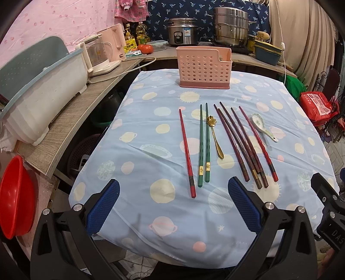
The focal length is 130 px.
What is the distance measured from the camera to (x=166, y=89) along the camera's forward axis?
0.454 m

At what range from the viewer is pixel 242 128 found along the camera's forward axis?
0.968 feet

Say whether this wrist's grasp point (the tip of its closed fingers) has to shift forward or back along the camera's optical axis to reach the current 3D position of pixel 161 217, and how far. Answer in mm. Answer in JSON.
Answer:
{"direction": "forward", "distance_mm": 59}

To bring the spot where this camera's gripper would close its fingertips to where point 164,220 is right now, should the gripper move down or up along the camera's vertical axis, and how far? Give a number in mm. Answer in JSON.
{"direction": "down", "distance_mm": 96}

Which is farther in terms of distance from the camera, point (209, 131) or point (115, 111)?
point (115, 111)

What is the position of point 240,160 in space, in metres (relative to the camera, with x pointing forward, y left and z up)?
(0.238, -0.135, -0.041)

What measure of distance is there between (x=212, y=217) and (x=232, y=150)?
144 millimetres

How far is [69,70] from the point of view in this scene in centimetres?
31.2

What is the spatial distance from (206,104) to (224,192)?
0.257m

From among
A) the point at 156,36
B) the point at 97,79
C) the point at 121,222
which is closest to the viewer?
the point at 121,222

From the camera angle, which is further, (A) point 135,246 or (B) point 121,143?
(B) point 121,143

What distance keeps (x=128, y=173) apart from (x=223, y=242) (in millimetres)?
216

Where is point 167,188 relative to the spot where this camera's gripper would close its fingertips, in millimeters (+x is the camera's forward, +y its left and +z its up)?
(93, 9, -52)

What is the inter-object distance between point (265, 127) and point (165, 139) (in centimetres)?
25.9

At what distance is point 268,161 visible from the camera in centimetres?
22.4

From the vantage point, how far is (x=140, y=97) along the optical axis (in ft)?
1.445

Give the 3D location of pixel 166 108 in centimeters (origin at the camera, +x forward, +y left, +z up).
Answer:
(37.7, 1.8, 8.9)

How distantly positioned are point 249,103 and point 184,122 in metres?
0.228

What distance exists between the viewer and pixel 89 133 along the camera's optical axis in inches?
25.83

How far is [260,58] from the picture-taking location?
0.641m

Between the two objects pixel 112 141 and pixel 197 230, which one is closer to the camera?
pixel 197 230

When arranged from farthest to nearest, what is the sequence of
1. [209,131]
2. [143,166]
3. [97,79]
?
[97,79]
[209,131]
[143,166]

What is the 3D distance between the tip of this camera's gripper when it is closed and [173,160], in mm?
131

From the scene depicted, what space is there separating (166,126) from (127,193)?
7.19 inches

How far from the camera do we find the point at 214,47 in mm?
366

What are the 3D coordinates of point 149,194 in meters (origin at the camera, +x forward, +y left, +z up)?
(0.220, 0.041, -0.097)

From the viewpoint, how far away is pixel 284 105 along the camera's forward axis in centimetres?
34.4
